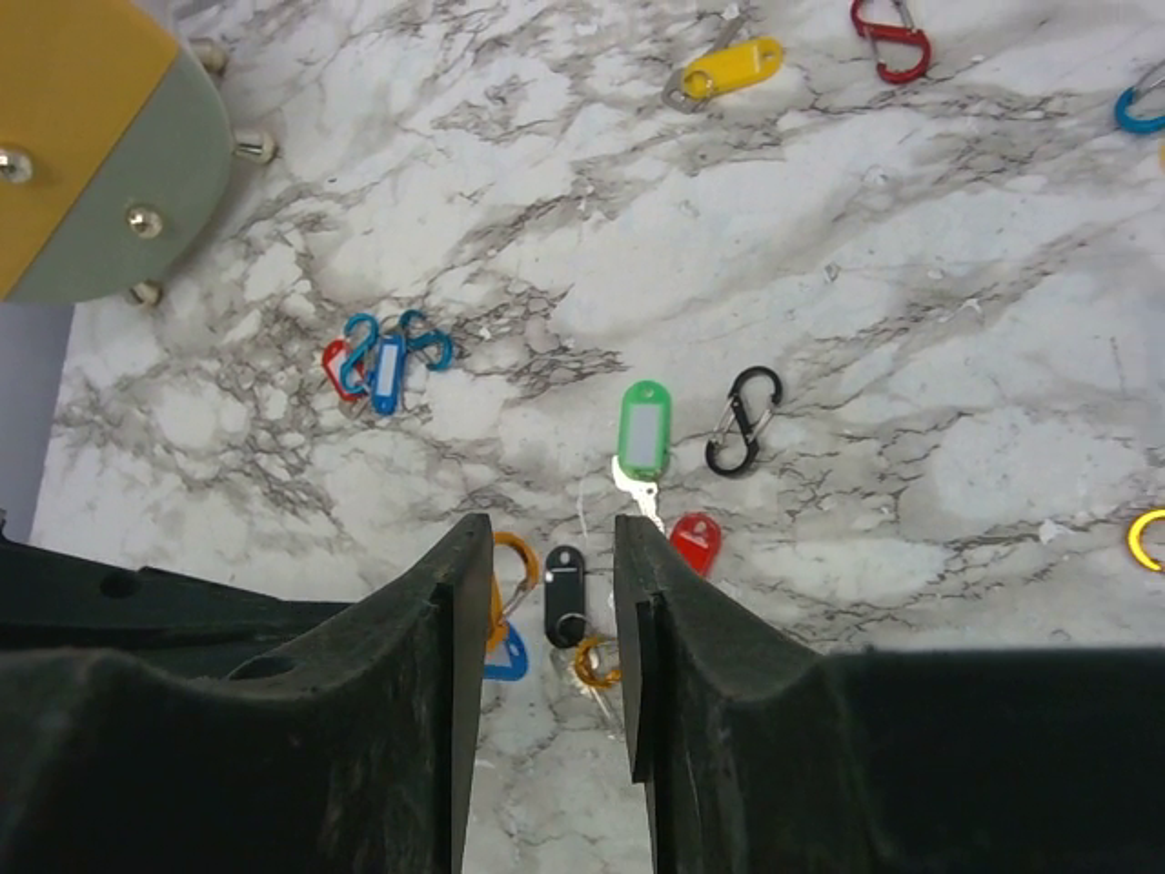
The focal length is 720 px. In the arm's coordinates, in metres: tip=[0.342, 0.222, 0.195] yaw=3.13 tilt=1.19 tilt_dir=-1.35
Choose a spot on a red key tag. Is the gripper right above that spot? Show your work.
Red key tag: pixel (698, 532)
Where the gripper would land: (776, 570)
Gap right in the image ≈ -0.033 m
Gap up in the image ≈ 0.019 m
Image right, in the arm's axes = (cos(yaw), sin(yaw)) = (cos(3.13), sin(3.13)) = (-1.000, 0.012)
Image up, in the arm's axes = (-sin(yaw), cos(yaw)) = (-0.012, -1.000)
Move = gap right * image right + gap up * image up = -0.033 * (-1.000, 0.012) + 0.019 * (-0.012, -1.000) = (0.033, -0.019) m
Goal = tip + move = (0.342, 0.222) + (0.033, -0.019) = (0.375, 0.203) m
Length of the move = sqrt(0.033^2 + (-0.019)^2) = 0.038 m
Lined up (within 0.02 m)? 0.038 >= 0.02, so no
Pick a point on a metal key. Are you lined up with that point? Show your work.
Metal key: pixel (645, 492)
Where the gripper would land: (776, 570)
Gap right in the image ≈ -0.058 m
Gap up in the image ≈ 0.038 m
Image right, in the arm's axes = (cos(yaw), sin(yaw)) = (cos(3.13), sin(3.13)) = (-1.000, 0.012)
Image up, in the arm's axes = (-sin(yaw), cos(yaw)) = (-0.012, -1.000)
Move = gap right * image right + gap up * image up = -0.058 * (-1.000, 0.012) + 0.038 * (-0.012, -1.000) = (0.058, -0.039) m
Goal = tip + move = (0.342, 0.222) + (0.058, -0.039) = (0.400, 0.183) m
Length of the move = sqrt(0.058^2 + (-0.039)^2) = 0.070 m
Lined up (within 0.02 m)? 0.070 >= 0.02, so no
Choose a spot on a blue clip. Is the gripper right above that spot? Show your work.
Blue clip: pixel (512, 672)
Where the gripper would land: (776, 570)
Gap right in the image ≈ -0.131 m
Gap up in the image ≈ -0.044 m
Image right, in the arm's axes = (cos(yaw), sin(yaw)) = (cos(3.13), sin(3.13)) = (-1.000, 0.012)
Image up, in the arm's axes = (-sin(yaw), cos(yaw)) = (-0.012, -1.000)
Move = gap right * image right + gap up * image up = -0.131 * (-1.000, 0.012) + (-0.044) * (-0.012, -1.000) = (0.132, 0.042) m
Goal = tip + move = (0.342, 0.222) + (0.132, 0.042) = (0.474, 0.264) m
Length of the move = sqrt(0.132^2 + 0.042^2) = 0.139 m
Lined up (within 0.02 m)? 0.139 >= 0.02, so no
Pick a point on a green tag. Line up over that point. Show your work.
Green tag: pixel (645, 423)
Where the gripper would land: (776, 570)
Gap right in the image ≈ -0.054 m
Gap up in the image ≈ 0.070 m
Image right, in the arm's axes = (cos(yaw), sin(yaw)) = (cos(3.13), sin(3.13)) = (-1.000, 0.012)
Image up, in the arm's axes = (-sin(yaw), cos(yaw)) = (-0.012, -1.000)
Move = gap right * image right + gap up * image up = -0.054 * (-1.000, 0.012) + 0.070 * (-0.012, -1.000) = (0.053, -0.071) m
Goal = tip + move = (0.342, 0.222) + (0.053, -0.071) = (0.395, 0.151) m
Length of the move = sqrt(0.053^2 + (-0.071)^2) = 0.089 m
Lined up already (within 0.02 m)? 0.089 >= 0.02, so no
